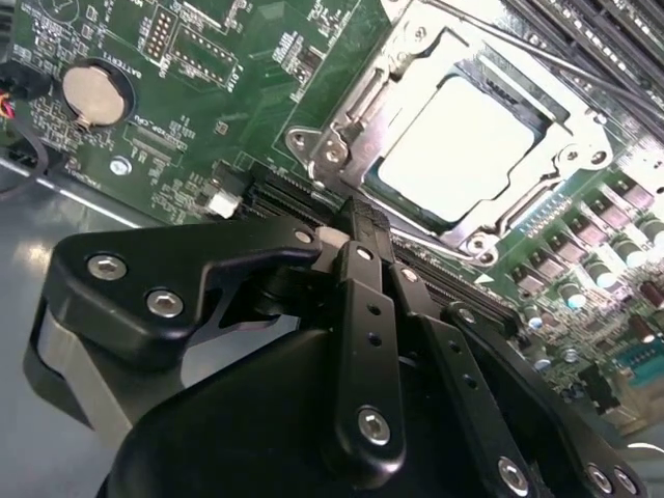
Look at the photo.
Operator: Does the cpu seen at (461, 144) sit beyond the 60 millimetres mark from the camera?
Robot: yep
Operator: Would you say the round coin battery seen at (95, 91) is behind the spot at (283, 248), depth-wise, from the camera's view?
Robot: yep
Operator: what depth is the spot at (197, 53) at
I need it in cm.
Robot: Roughly 13.4 centimetres.
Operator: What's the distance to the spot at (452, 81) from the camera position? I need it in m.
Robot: About 0.130 metres from the camera.
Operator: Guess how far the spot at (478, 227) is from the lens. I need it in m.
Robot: Close to 0.166 metres.
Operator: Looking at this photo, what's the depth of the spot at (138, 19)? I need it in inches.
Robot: About 5.1 inches.
